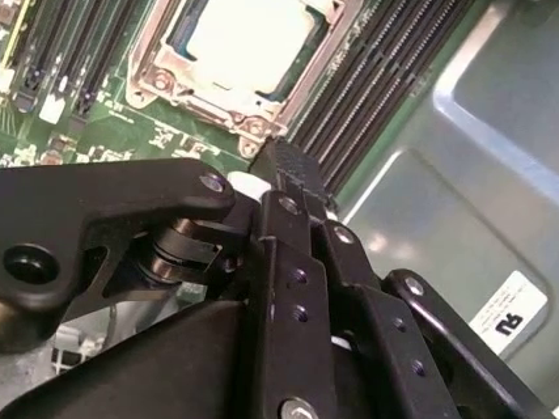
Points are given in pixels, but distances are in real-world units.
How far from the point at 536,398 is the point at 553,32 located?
0.522ft

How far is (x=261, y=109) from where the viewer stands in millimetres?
226

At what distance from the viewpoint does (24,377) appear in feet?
0.22

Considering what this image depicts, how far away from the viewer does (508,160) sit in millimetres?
197

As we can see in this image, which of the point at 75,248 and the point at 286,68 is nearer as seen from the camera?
the point at 75,248

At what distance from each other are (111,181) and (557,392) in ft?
0.44

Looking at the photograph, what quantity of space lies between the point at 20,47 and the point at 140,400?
6.78 inches

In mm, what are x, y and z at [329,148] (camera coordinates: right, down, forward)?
(24, -30, 251)

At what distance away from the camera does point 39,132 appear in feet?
0.71

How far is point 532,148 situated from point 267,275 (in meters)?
0.14

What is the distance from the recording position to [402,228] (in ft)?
0.77

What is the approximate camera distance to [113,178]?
0.09 m

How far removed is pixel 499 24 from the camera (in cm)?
22.9

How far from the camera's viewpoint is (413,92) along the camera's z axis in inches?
9.66

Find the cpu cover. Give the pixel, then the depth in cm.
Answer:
(162, 25), 20.1 cm

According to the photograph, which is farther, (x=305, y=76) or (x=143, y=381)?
(x=305, y=76)

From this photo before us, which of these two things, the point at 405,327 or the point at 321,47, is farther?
the point at 321,47

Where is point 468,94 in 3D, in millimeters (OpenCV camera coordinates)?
(84, -51, 231)
